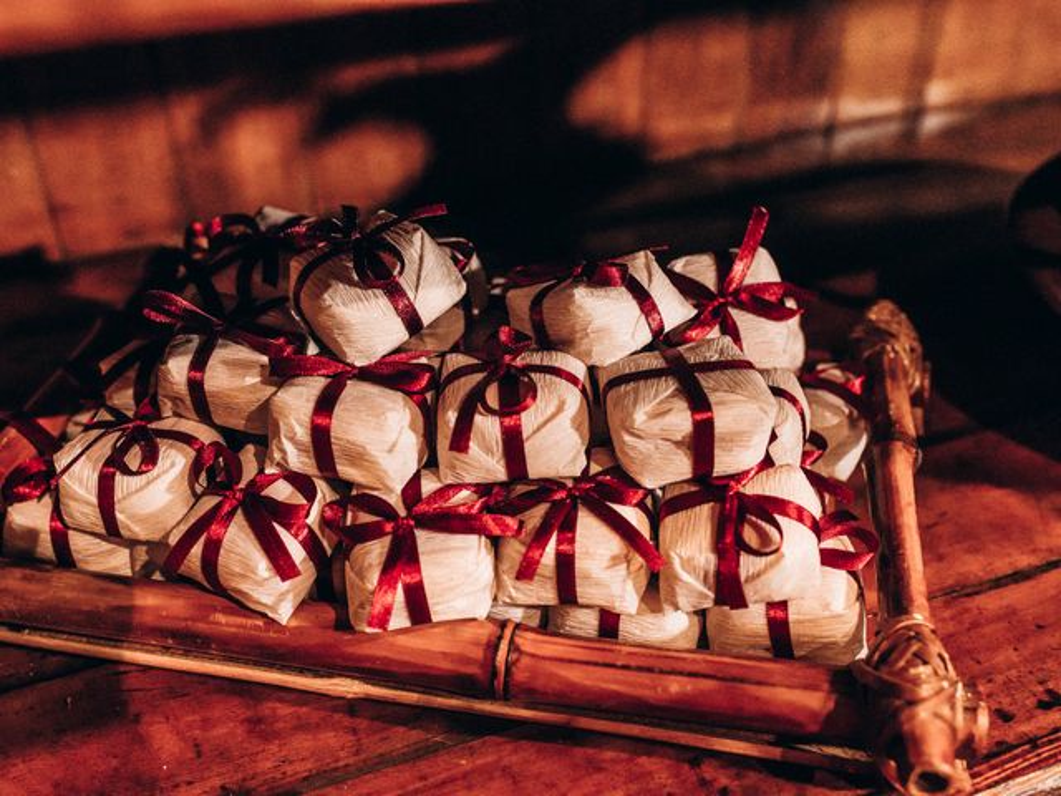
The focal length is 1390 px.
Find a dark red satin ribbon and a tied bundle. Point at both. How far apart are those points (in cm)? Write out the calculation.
Dark red satin ribbon: at (406, 536), depth ≈ 43.8 cm
Tied bundle: at (420, 553), depth ≈ 43.6 cm
Difference across the image ≈ 0.7 cm
Depth difference = 43.8 - 43.6 = 0.2 cm
Straight-line distance = √(difference across the image² + depth difference²) = √(0.7² + 0.2²) = 0.7 cm
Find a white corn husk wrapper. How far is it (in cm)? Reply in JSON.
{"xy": [600, 312], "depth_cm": 45.1}
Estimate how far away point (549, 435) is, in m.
0.434
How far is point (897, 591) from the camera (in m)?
0.442
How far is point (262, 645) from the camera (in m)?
0.443
